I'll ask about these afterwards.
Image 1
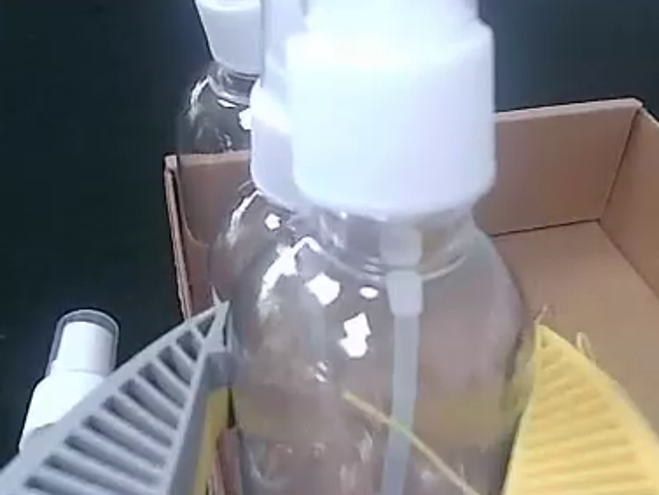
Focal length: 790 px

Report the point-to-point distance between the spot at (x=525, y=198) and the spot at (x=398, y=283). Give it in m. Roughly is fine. 0.20
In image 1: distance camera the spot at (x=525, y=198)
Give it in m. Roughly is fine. 0.28
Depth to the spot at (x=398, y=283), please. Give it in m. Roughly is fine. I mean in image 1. 0.09
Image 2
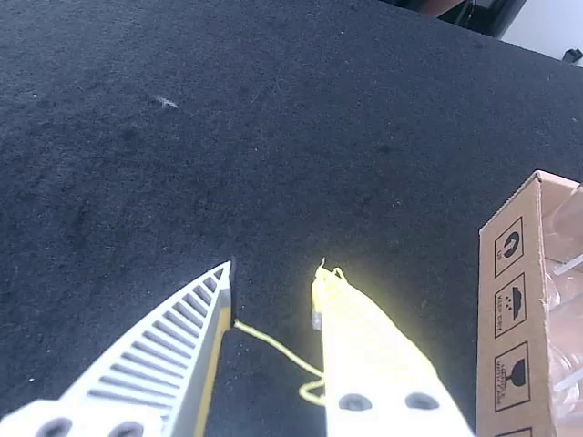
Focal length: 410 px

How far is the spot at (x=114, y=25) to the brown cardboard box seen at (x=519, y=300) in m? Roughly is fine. 0.31
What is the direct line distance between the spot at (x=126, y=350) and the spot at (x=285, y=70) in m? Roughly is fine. 0.25
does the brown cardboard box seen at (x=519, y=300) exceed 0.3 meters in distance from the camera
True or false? False.
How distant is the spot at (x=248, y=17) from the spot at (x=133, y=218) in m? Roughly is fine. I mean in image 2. 0.20
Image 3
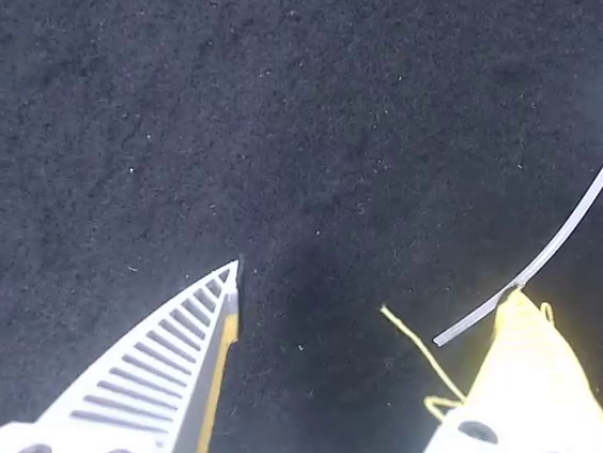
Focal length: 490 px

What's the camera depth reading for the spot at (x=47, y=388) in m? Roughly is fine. 0.15
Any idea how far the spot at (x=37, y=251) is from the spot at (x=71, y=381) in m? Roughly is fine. 0.04
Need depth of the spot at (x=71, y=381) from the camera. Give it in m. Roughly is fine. 0.16
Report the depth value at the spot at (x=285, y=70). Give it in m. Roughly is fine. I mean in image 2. 0.30
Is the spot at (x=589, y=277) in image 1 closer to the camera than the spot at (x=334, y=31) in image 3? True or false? False.
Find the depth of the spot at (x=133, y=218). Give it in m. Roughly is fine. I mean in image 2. 0.21
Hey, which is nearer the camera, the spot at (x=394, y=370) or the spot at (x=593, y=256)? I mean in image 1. spot at (x=394, y=370)
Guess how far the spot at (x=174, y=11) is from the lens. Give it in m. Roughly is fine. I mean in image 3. 0.17
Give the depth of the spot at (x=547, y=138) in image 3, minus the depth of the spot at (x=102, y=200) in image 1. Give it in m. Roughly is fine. -0.12
